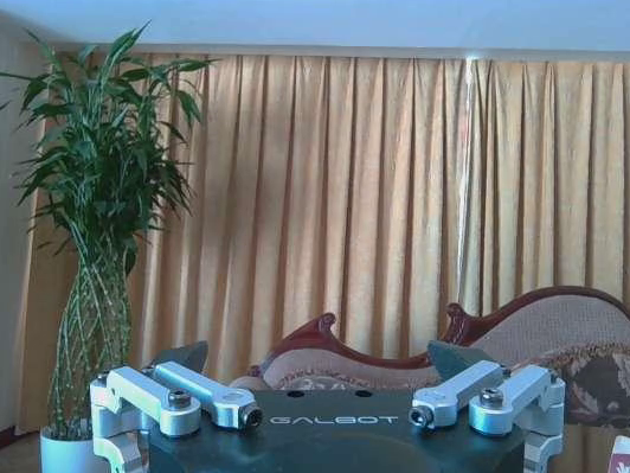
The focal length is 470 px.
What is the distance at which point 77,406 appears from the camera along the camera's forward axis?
1.974 meters

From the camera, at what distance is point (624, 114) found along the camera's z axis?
2.714 meters

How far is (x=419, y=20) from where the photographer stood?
7.272ft

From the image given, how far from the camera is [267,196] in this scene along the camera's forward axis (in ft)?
8.970

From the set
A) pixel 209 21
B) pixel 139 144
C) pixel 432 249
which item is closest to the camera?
pixel 139 144

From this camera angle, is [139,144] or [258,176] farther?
[258,176]

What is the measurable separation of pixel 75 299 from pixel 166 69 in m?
1.127

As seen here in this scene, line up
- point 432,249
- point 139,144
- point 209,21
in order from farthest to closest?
point 432,249 > point 209,21 > point 139,144

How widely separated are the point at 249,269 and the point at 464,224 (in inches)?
49.30

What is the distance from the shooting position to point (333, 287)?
8.737ft

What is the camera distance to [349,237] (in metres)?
2.692

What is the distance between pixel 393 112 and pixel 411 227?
26.79 inches

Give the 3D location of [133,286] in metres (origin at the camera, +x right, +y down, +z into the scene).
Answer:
(-1.053, 0.289, 2.654)

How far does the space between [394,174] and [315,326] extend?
3.523 ft

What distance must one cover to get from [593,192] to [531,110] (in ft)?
1.906

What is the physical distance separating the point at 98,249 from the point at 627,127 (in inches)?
113.58

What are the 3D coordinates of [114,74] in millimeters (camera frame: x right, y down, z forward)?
(-1181, -955, 2697)

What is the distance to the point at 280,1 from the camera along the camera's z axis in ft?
6.853

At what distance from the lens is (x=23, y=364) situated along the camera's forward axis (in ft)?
8.649

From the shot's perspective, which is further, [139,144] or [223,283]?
[223,283]

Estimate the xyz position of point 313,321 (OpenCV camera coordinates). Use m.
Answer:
(-0.009, 0.388, 2.119)

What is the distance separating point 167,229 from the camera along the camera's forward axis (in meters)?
2.718

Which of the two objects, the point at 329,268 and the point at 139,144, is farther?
the point at 329,268
